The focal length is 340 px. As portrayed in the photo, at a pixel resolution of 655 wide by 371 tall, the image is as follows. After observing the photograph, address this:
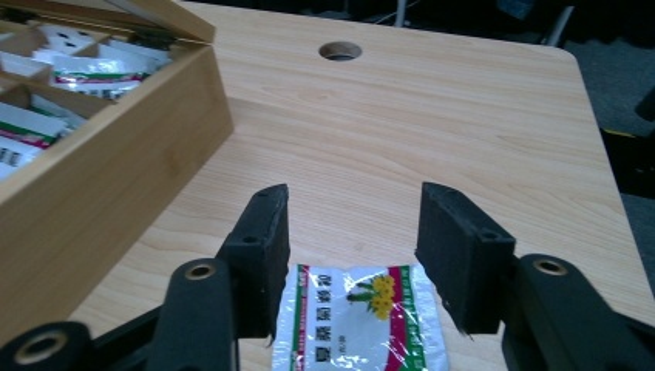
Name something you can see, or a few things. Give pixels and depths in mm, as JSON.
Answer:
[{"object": "tea bag packet", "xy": [359, 317], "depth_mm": 169}]

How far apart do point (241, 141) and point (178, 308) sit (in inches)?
9.11

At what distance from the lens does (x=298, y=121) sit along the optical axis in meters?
0.294

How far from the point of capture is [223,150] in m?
0.268

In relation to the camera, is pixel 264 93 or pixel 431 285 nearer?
pixel 431 285

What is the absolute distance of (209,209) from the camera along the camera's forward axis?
0.228 metres

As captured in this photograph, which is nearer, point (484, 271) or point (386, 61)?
point (484, 271)

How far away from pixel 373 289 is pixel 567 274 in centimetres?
12.2

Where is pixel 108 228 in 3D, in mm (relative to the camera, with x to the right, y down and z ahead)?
(-123, 24, 188)

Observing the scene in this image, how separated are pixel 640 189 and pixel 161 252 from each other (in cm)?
145.5

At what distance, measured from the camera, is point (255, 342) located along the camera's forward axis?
170mm

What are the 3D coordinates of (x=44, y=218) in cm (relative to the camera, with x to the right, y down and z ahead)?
(-13.0, 1.5, 15.3)

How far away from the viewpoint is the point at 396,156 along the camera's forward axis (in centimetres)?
26.2

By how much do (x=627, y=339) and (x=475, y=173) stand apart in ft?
0.695

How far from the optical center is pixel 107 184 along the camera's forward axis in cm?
18.0

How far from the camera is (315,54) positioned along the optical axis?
378mm

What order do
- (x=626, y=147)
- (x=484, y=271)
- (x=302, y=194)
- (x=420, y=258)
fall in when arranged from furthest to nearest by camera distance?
(x=626, y=147), (x=302, y=194), (x=420, y=258), (x=484, y=271)

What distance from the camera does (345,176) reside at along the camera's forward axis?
0.809 ft
